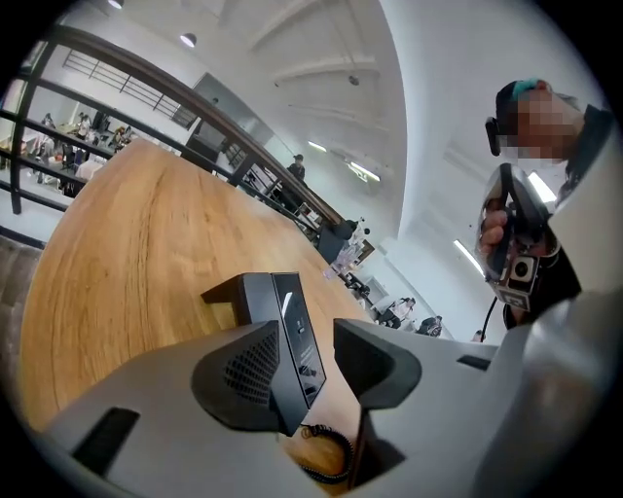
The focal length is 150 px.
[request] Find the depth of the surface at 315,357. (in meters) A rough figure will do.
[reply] approx. 0.18 meters
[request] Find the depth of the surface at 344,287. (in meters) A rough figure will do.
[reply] approx. 0.77 meters
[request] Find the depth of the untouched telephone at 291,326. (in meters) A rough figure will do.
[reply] approx. 0.16 meters
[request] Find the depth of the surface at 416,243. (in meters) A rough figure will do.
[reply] approx. 3.91 meters
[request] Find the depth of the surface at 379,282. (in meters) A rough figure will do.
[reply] approx. 4.09 meters
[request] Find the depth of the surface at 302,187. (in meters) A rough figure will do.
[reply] approx. 1.01 meters
